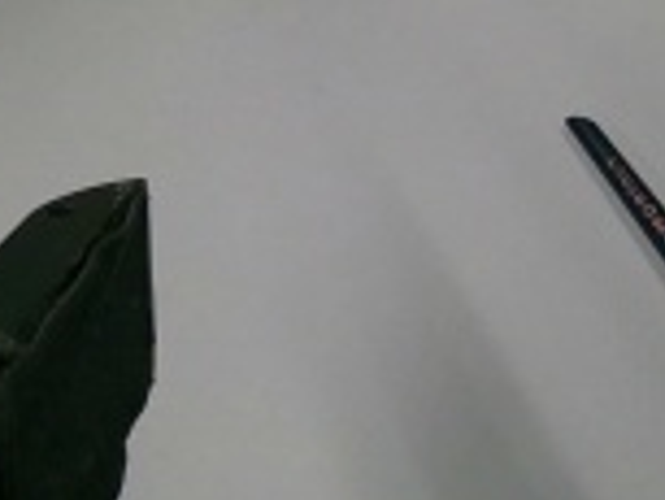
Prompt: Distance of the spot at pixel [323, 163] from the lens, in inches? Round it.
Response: Its depth is about 8 in.

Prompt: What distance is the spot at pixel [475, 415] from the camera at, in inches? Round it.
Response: Around 7 in.

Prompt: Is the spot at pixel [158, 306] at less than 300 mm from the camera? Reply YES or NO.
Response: YES

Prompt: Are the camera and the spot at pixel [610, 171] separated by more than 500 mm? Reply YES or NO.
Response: NO

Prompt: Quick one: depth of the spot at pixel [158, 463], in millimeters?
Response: Roughly 186 mm from the viewpoint.

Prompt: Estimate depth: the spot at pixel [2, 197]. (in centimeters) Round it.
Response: The spot at pixel [2, 197] sits about 23 cm away.

